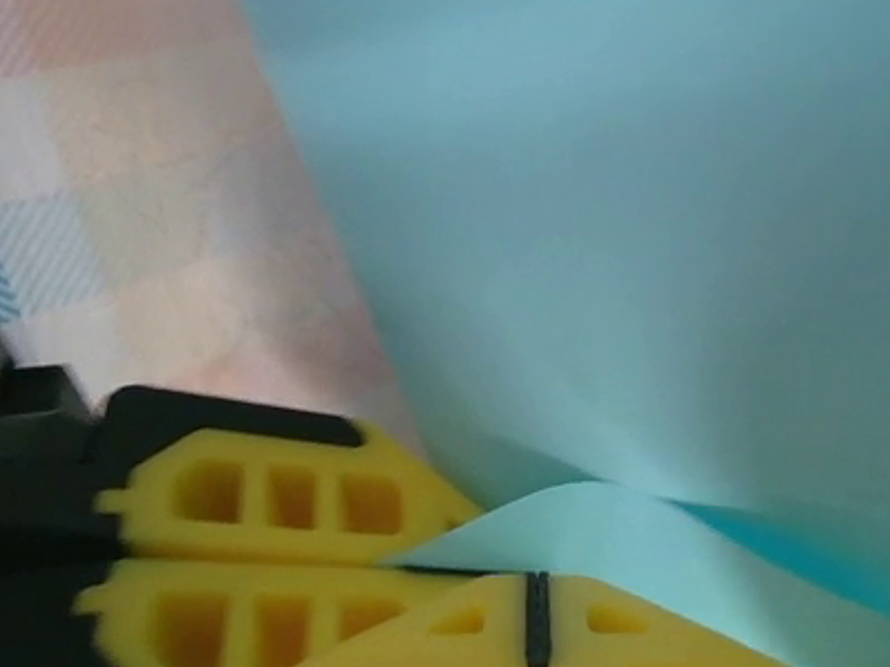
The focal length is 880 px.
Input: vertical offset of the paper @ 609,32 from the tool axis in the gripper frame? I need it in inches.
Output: Up: 2.2 inches.
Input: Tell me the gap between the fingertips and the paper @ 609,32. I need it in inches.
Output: About 2.5 inches.
